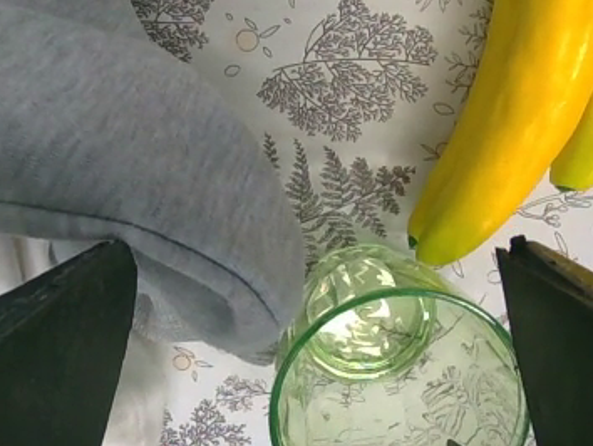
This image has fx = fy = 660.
Given 46 cm, is the point at <337, 96> nearer the camera than that? Yes.
Tell me the distance from the viewpoint to the point at <320, 307>. The camera is 21.3 cm from the point at <320, 307>.
Does the camera see the point at <496, 212> from a shorter distance than the point at <366, 141>? Yes.
Estimate how far from the lens the point at <319, 2> is. Roughly 26.3 cm from the viewpoint.
Could you estimate how far the point at <268, 368> is from the camera? 30.0 cm.
Depth to the point at <397, 388>, please. That's 30.0 cm.
Could you tell me how far apart the point at <496, 212> and the point at <319, 2> really are? approx 11.3 cm
Q: distance between the point at <320, 307> and the point at <268, 368>? Close to 9.7 cm.
